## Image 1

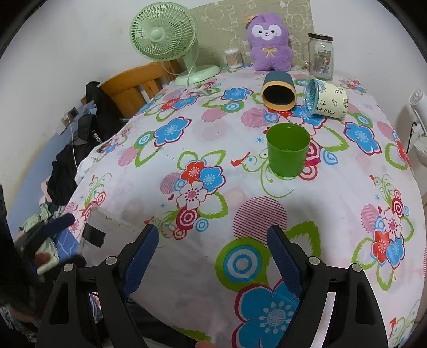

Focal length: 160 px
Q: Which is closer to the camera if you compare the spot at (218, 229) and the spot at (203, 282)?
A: The spot at (203, 282)
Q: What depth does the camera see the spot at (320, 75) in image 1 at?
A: 310 mm
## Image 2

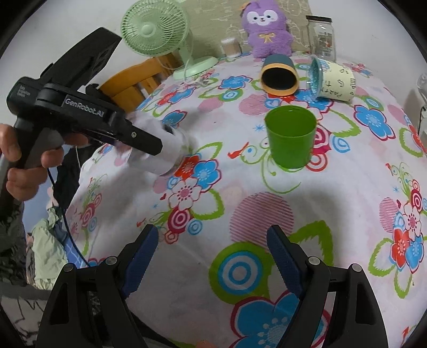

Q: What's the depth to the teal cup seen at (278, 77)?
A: 240 mm
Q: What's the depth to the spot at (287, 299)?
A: 95 mm
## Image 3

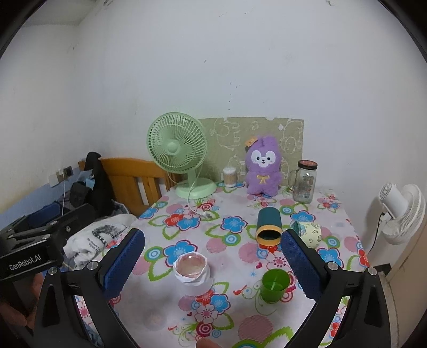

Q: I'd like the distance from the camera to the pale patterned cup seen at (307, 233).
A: 309 mm
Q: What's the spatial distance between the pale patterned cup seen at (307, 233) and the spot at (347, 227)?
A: 213 mm
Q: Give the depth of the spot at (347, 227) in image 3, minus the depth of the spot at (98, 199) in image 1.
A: 100 mm
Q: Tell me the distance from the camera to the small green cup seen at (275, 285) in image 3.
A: 256 mm
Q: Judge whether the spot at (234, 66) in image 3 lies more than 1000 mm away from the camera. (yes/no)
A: No
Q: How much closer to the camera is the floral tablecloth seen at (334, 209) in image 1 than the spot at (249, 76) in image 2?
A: 165 mm
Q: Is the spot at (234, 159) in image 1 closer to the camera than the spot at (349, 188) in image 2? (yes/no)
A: No
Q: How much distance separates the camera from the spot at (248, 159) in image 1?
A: 219 mm
